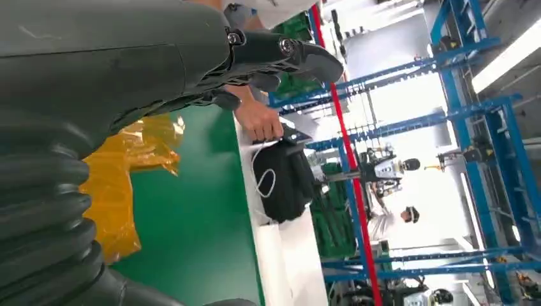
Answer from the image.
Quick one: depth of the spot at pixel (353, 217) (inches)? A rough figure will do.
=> 88
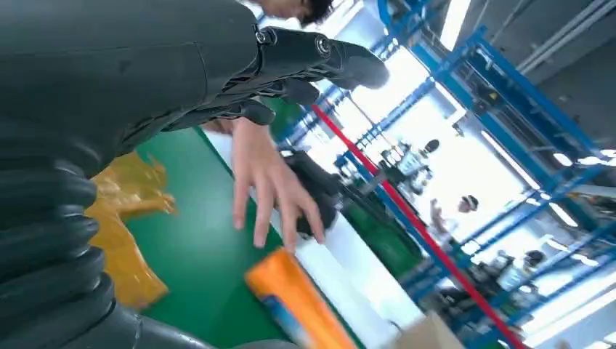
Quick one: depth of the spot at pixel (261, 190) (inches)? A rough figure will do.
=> 20
